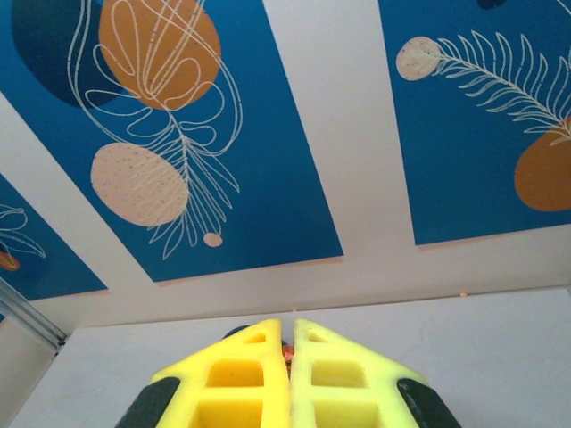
- distance from camera to pixel (371,150)?
[A] 0.80 meters
[B] 0.50 meters
[C] 1.29 meters
[D] 0.31 meters
- B
- distance from camera to pixel (277,178)?
[A] 0.55 meters
[B] 1.07 meters
- A
- distance from camera to pixel (166,354)?
[A] 0.76 meters
[B] 1.44 meters
- A
- distance from camera to pixel (70,152)?
[A] 0.28 meters
[B] 0.57 meters
[C] 2.25 meters
[D] 1.13 meters
- B
- distance from camera to pixel (177,137)?
[A] 0.52 meters
[B] 0.86 meters
[C] 1.40 meters
[D] 2.28 meters
- A
- distance from camera to pixel (270,113)?
[A] 0.29 meters
[B] 0.48 meters
- B
